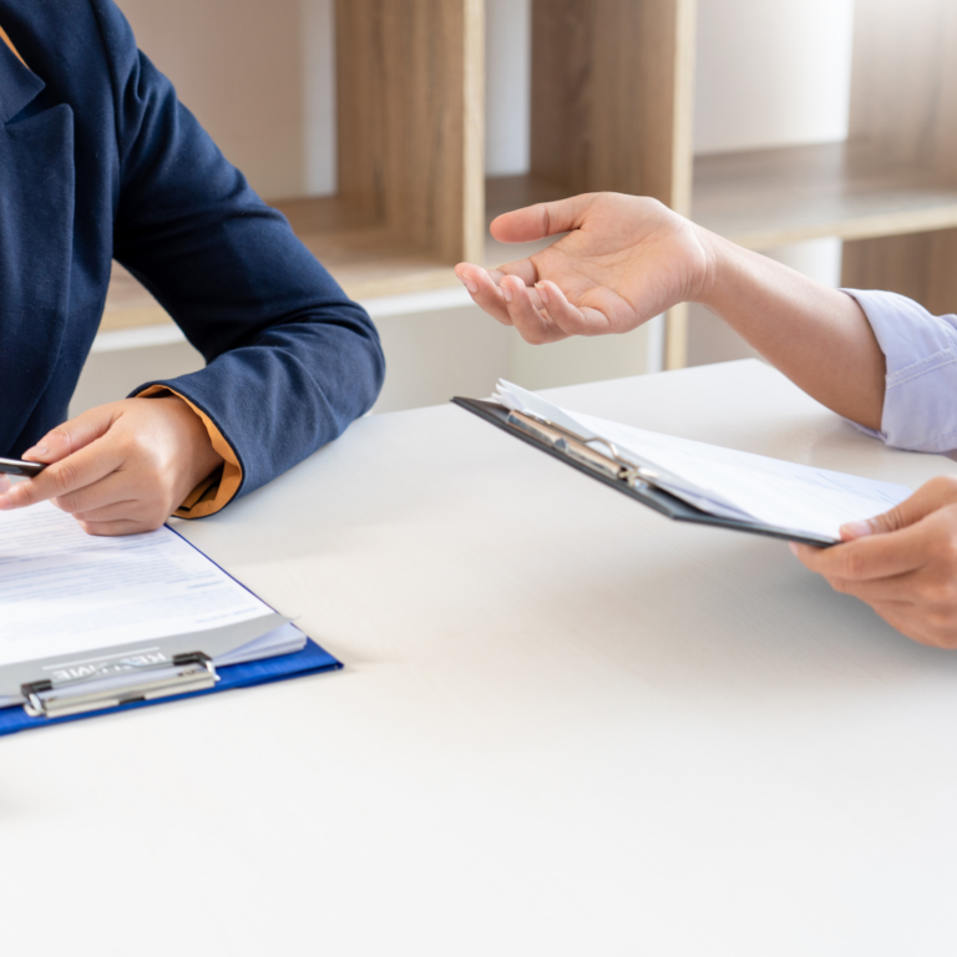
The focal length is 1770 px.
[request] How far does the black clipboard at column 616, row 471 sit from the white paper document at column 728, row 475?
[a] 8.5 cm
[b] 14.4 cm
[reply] [a] 8.5 cm
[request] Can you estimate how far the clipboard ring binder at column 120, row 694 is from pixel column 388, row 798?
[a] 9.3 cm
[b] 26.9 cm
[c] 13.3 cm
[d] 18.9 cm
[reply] [d] 18.9 cm
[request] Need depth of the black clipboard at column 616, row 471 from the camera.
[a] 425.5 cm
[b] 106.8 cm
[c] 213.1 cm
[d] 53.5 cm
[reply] [b] 106.8 cm
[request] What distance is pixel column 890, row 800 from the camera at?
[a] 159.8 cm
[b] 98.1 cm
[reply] [b] 98.1 cm
